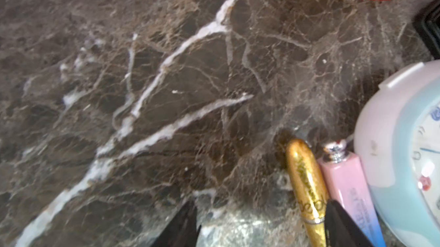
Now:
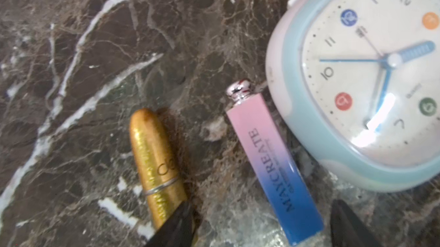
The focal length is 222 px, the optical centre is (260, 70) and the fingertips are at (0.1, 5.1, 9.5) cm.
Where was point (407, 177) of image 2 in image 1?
out of view
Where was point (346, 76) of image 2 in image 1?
[428, 161]
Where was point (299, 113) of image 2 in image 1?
[398, 187]
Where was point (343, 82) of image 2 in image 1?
[426, 166]
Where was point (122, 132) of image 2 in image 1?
[198, 168]
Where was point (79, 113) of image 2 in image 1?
[151, 139]
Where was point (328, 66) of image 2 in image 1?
[417, 151]
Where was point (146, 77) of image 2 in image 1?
[232, 115]
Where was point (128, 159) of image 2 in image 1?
[200, 197]
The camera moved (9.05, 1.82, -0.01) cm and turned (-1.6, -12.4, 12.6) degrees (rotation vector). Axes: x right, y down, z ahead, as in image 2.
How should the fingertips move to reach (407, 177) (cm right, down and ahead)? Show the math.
Same point in image 1: out of view, so can't triangulate
Estimated depth: about 9.1 cm
Right of the camera: about 6.0 cm
Down from the camera: about 4.1 cm
Offset = (right, down, depth) - fingertips = (6.0, 4.1, 9.1) - (0.1, 5.1, 9.5) = (5.9, -1.0, -0.4) cm
If I closed now, would that point be between the fingertips? no
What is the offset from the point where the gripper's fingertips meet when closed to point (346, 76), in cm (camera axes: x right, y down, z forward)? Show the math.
Same point in image 1: (428, 161)
Lens distortion: small
Without the rotation = (428, 161) rotated by (1.6, 12.4, -12.6) degrees = (538, 121)
Shift in x = 538 - 346 = 192 px
Pixels from centre = 538 - 260 = 278 px
Depth = (focal length * move right - pixels from centre * move ahead) / shift = (222 * 9.05 - 278 * (-0.01)) / 192 = (2009.1 - (-2.78)) / 192 = 2011.88 / 192 = 10.5 cm
Right of the camera = (x - centre x) * depth / focal length = (346 - 260) * 10.5 / 222 = 4.1 cm
Down from the camera = (y - centre y) * depth / focal length = (76 - 70) * 10.5 / 222 = 0.3 cm
Offset = (right, down, depth) - fingertips = (4.1, 0.3, 10.5) - (0.1, 5.1, 9.5) = (4.0, -4.8, 1.0) cm
If I closed now, would that point be between the fingertips? no
